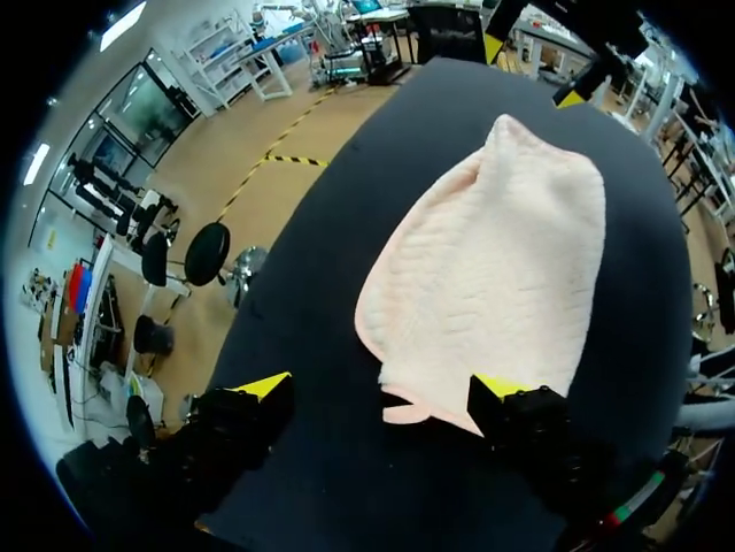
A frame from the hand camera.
the depth at the towel near (494, 270)? 21.4 cm
With the spot at pixel (327, 428) as zero, what's the depth of the spot at pixel (307, 175)? 111.1 cm
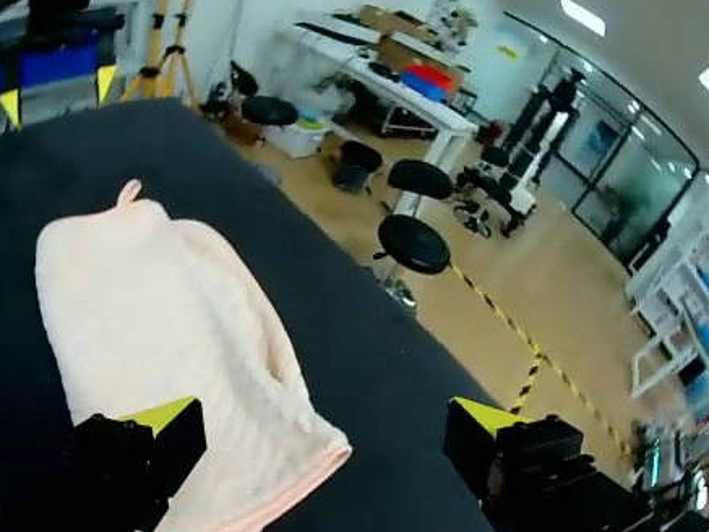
the depth at the towel near (182, 339)? 28.4 cm
With the spot at pixel (446, 500) as zero, what's the depth of the spot at pixel (346, 117)? 256.5 cm
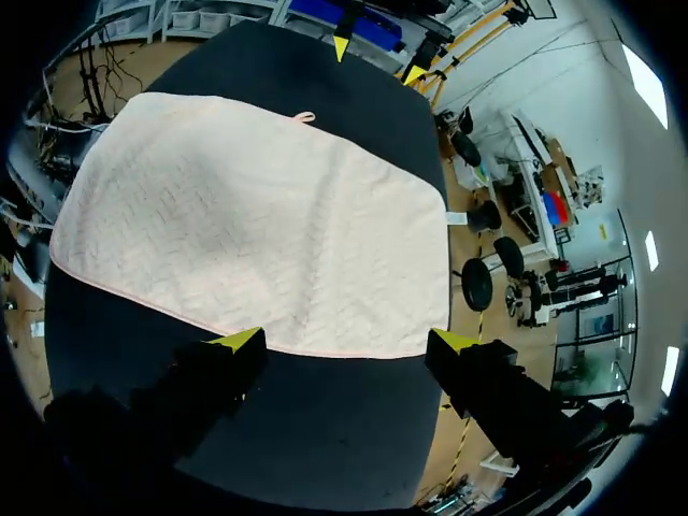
the depth at the towel near (259, 226)? 27.2 cm
With the spot at pixel (370, 288) as zero, what's the depth of the spot at pixel (431, 90)? 127.1 cm
